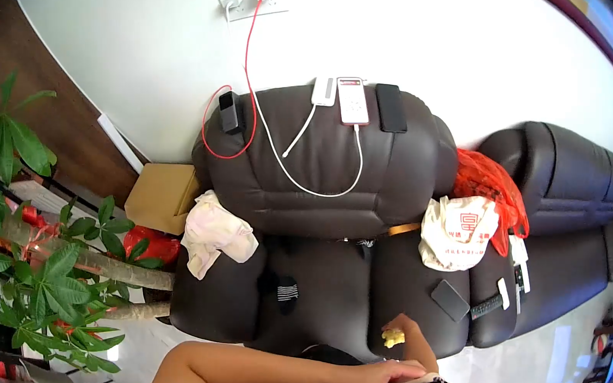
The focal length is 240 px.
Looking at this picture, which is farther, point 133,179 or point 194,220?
point 133,179

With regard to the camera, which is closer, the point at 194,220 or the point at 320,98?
the point at 320,98

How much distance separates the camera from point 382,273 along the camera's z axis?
0.855m

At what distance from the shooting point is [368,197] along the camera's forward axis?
76.7 cm

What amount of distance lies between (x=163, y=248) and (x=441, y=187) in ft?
4.274

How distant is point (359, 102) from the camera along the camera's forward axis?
0.622m

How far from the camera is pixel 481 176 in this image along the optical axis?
0.687 m

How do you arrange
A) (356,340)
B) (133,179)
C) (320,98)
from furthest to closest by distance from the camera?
(133,179) > (356,340) > (320,98)

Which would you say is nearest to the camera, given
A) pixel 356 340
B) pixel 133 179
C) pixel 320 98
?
pixel 320 98

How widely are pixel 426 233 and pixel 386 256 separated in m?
0.239

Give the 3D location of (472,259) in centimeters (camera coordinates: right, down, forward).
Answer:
(58.4, 22.9, 65.2)

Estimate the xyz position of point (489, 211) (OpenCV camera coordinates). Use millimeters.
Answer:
(647, 64, 648)

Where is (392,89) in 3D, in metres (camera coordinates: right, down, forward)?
(0.256, -0.301, 0.621)

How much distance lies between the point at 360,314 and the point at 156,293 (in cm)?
107.2

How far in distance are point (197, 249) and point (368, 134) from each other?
73.1 centimetres

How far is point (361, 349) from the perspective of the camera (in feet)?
2.460

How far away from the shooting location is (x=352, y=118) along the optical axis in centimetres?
61.5

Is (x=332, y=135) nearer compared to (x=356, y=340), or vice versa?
(x=332, y=135)

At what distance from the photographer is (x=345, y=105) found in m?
0.622

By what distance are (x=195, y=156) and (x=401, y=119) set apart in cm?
73.4

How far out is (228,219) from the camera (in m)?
0.829

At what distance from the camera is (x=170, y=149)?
128.0cm

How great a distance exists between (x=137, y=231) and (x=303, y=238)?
96.6 centimetres
